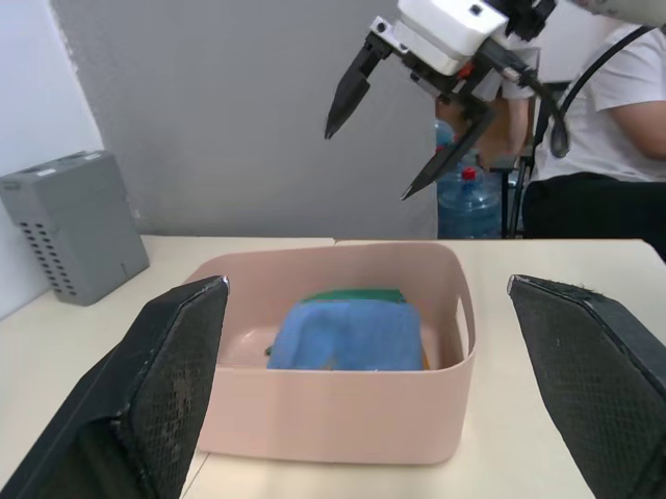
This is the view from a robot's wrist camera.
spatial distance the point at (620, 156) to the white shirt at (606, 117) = 9.3 centimeters
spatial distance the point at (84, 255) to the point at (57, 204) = 8.0 centimeters
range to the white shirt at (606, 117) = 92.0 centimeters
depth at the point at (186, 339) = 7.4 centimeters
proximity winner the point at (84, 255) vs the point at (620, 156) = the point at (84, 255)
